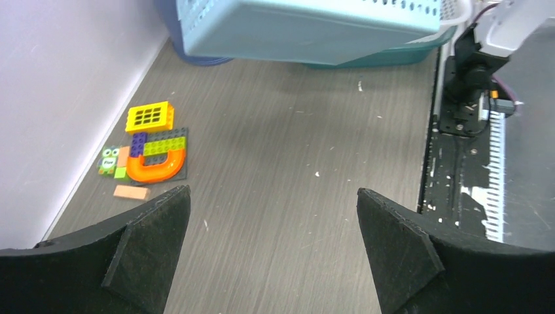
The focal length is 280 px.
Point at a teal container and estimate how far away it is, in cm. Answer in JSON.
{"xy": [411, 53], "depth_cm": 61.1}
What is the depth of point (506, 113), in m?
0.56
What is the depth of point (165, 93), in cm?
71.6
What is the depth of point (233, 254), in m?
0.52
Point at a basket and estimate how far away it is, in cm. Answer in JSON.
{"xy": [319, 32], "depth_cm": 31.0}
